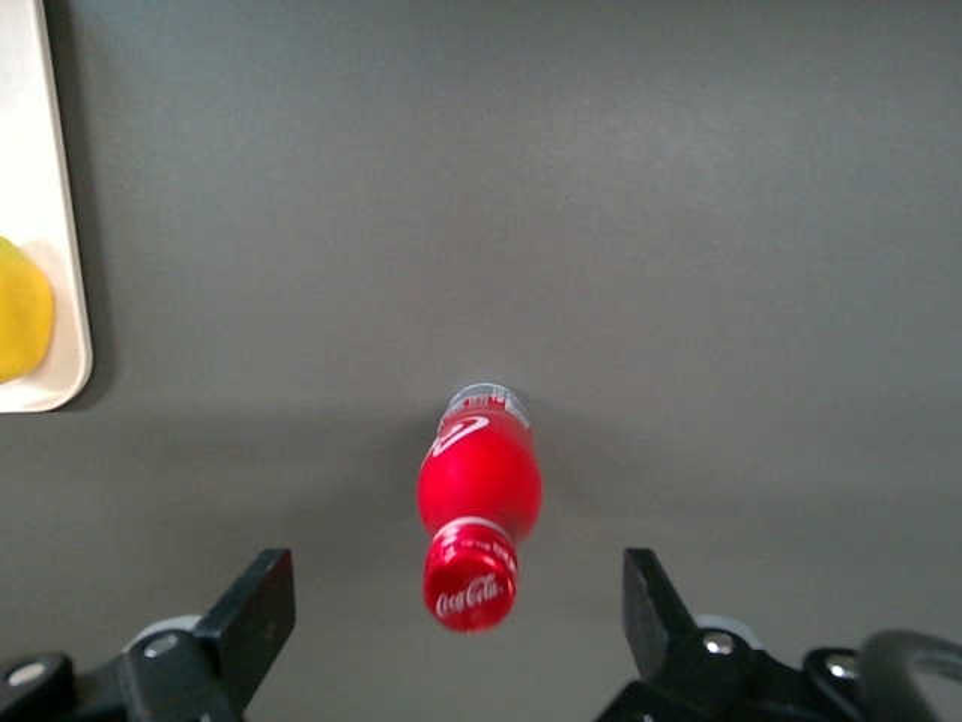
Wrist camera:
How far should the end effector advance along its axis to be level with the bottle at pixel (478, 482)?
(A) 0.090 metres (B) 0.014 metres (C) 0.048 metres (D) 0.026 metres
C
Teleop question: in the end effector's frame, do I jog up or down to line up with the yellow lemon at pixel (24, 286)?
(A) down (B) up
B
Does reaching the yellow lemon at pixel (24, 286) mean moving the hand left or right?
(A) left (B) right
A
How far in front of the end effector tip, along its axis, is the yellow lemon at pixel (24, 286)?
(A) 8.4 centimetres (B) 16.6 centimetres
B
